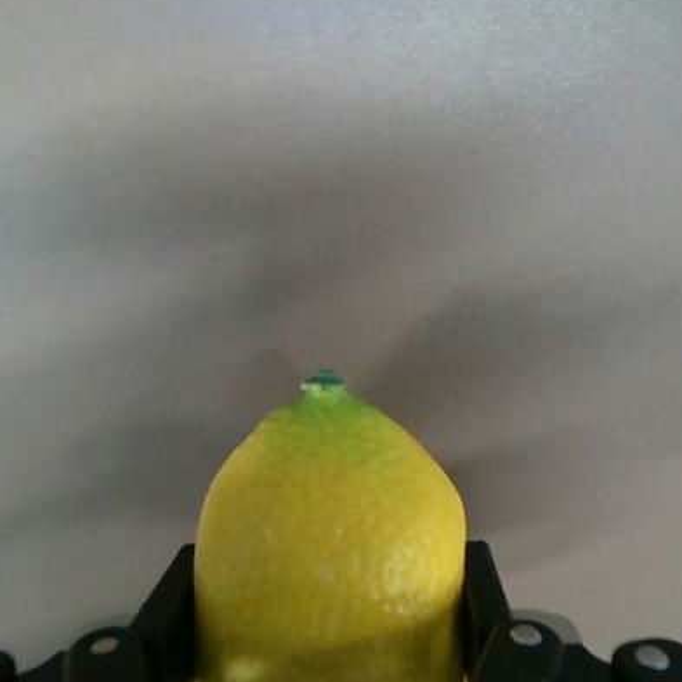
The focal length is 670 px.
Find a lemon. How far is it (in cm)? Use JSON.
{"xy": [334, 528], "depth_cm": 11.9}
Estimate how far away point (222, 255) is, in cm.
17.4
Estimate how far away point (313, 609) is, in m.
0.114
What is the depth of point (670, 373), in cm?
18.3
